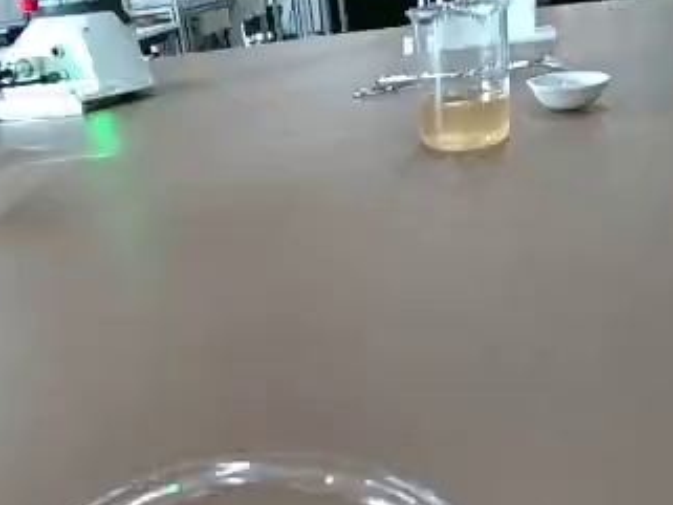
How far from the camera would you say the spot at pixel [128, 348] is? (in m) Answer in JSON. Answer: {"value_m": 0.352}
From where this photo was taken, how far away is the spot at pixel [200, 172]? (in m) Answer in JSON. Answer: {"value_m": 0.662}
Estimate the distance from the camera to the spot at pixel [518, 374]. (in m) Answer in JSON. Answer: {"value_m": 0.290}
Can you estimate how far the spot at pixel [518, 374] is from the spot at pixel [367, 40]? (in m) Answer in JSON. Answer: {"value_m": 1.278}
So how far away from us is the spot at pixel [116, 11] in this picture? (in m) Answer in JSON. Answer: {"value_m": 1.107}
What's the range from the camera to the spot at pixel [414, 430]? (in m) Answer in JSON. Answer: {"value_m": 0.262}
